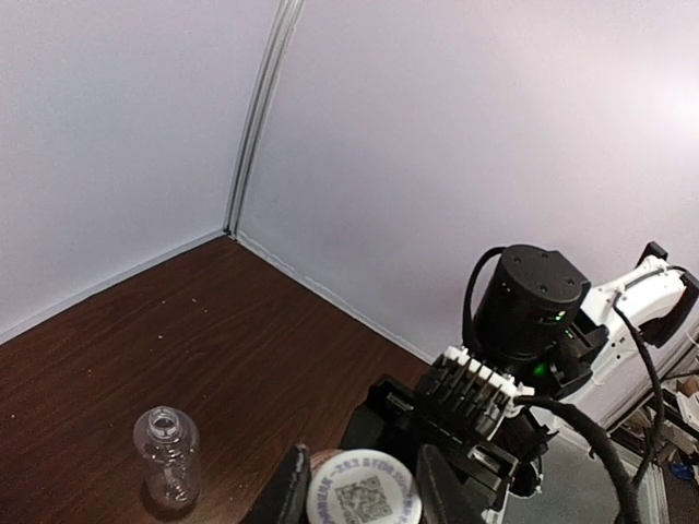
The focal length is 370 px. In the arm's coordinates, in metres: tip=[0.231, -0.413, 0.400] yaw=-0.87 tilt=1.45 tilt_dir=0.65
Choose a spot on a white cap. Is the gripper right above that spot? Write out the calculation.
White cap: at (364, 493)
Where the gripper would land: (363, 463)
Offset right in the picture: about 0.000 m
Offset up in the picture: about -0.011 m
Picture right, in the arm's axes = (cos(yaw), sin(yaw)) = (cos(-0.87), sin(-0.87)) = (0.645, -0.764)
Picture up, in the arm's axes = (-sin(yaw), cos(yaw)) = (0.764, 0.645)
Move = offset right * picture right + offset up * picture up = 0.000 * (0.645, -0.764) + (-0.011) * (0.764, 0.645) = (-0.008, -0.007) m
New position = tip + move = (0.231, -0.413) + (-0.008, -0.007) = (0.223, -0.420) m
Distance to move = sqrt((-0.008)^2 + (-0.007)^2) = 0.011 m
Lined up (within 0.02 m)? 0.011 < 0.02, so yes
